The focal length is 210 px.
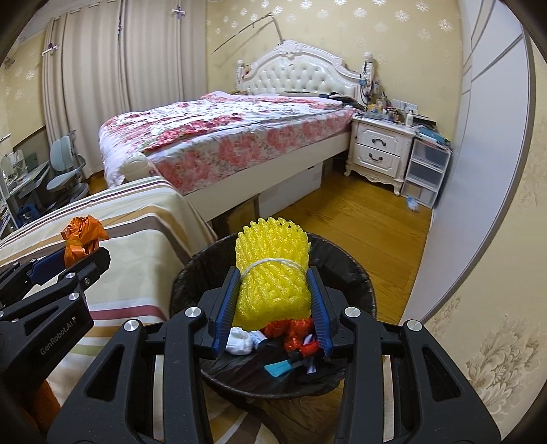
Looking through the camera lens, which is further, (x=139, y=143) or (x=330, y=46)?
(x=330, y=46)

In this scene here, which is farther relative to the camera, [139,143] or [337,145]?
[337,145]

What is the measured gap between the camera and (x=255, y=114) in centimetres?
96.4

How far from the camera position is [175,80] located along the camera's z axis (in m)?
2.28

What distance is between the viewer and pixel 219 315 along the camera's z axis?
0.08m

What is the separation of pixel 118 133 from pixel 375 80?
2.13 metres

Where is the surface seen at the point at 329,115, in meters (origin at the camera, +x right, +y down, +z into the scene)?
(0.383, -0.727, 1.291)

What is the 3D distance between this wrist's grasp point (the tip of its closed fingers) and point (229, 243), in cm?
22.8

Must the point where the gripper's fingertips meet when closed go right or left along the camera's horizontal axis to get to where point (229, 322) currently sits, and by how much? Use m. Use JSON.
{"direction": "left", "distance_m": 0.021}

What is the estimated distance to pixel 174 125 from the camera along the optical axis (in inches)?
32.59

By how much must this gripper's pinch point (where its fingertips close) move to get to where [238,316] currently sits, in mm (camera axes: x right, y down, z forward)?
(-19, 12, -30)

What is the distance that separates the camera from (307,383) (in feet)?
0.60

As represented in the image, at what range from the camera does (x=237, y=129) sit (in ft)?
2.73

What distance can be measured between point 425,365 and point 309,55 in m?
2.51

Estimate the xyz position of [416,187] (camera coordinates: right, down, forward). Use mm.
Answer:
(1161, -272, 1426)

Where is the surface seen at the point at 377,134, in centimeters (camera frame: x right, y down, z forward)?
(81.6, -67.8, 142.4)

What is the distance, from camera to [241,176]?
0.94m

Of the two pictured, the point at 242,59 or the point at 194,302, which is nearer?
the point at 194,302

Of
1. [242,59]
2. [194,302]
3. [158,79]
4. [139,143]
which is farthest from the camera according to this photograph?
[242,59]

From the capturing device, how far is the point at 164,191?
0.35 meters

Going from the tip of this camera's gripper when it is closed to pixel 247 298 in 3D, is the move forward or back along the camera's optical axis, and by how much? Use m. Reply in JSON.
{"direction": "back", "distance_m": 0.029}

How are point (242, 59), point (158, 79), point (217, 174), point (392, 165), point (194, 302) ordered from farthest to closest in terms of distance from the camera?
1. point (242, 59)
2. point (158, 79)
3. point (392, 165)
4. point (217, 174)
5. point (194, 302)

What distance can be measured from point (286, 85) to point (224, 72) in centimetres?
130.8

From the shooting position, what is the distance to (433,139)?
1149 mm

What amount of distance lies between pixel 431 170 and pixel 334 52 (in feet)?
4.96

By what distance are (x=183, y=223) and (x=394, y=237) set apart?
121.2 cm

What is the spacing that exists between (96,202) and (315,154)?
4.192 feet
